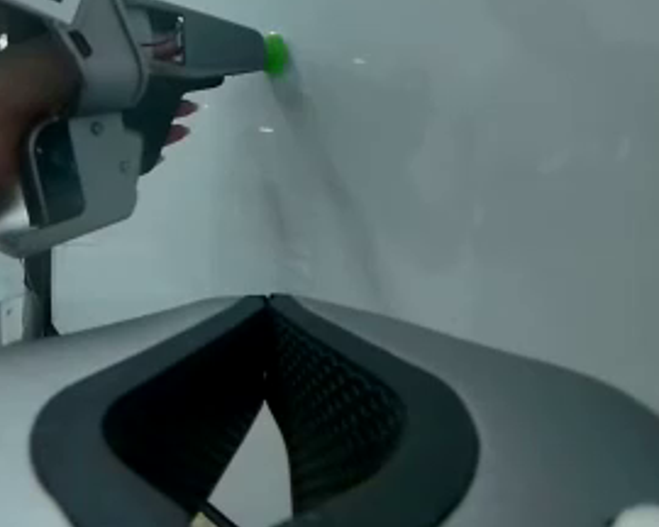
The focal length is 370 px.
Input: Estimate the camera's range to the magnet located at (272,52).
Output: 221 mm
Input: is the camera less than 250 mm away from the spot at pixel (591,10)
Output: yes
Input: How much distance separates the camera from the spot at pixel (530,23)?
Output: 135 mm
Input: Could you check which is nearer to the camera, the spot at pixel (394,74) or the spot at pixel (50,184)?
Output: the spot at pixel (50,184)
